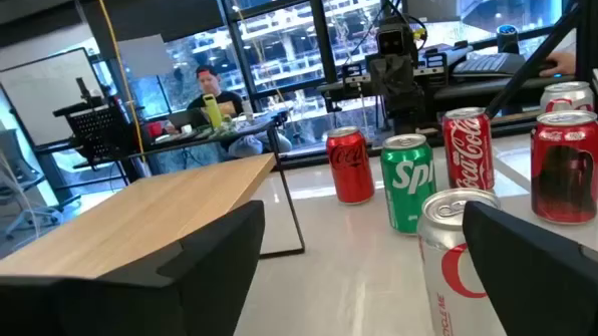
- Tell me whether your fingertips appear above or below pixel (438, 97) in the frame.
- Below
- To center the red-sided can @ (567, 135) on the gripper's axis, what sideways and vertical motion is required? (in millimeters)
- 242 mm to the right, then 35 mm down
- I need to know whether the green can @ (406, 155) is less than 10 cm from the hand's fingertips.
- No
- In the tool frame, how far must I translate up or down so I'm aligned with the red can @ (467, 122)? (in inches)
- 2 in down
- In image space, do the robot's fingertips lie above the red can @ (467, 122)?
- No
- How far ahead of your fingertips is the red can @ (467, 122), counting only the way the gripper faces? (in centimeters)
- 34 cm
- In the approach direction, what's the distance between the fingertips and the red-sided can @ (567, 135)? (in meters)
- 0.23 m
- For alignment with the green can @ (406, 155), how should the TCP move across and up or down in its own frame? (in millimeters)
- 86 mm to the right, then 69 mm down
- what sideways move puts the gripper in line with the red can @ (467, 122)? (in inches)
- 7 in to the right
